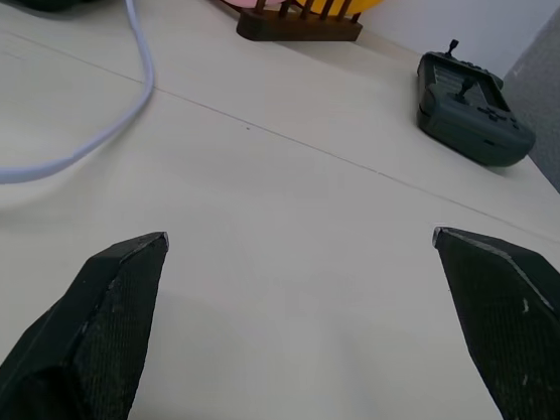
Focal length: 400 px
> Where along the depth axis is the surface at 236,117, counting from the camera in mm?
roughly 246 mm
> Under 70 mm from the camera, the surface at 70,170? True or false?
false
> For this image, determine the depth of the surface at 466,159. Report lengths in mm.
roughly 349 mm
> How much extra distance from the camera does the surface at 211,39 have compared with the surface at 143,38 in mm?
roughly 60 mm
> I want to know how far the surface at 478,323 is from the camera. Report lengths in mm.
roughly 84 mm
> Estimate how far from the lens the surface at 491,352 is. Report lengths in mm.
roughly 79 mm
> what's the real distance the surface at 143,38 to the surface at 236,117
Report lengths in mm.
roughly 96 mm
